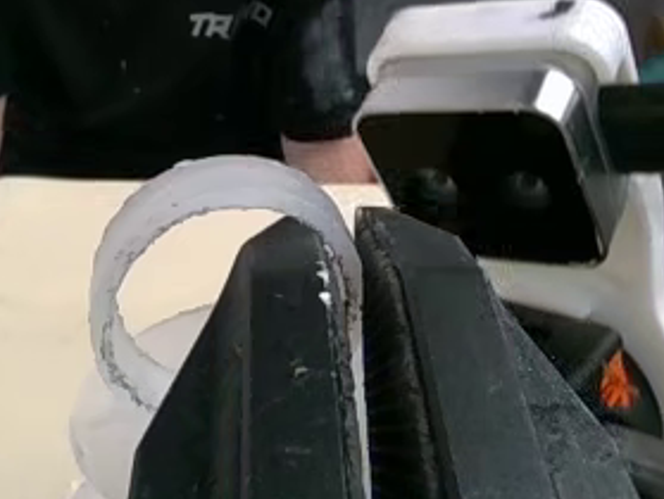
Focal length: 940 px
**Question:** Is it the case that pixel column 550, row 419 lies farther from the camera than pixel column 479, row 100?
**Answer:** no

**Question:** Let me know whether pixel column 265, row 34 is farther from the camera than 0.4 meters.
**Answer:** yes

**Question:** Find the distance between pixel column 505, row 355 and the camera.
**Answer:** approximately 0.07 meters

**Question:** is pixel column 417, row 362 behind pixel column 329, row 93 depth-wise
**Answer:** no

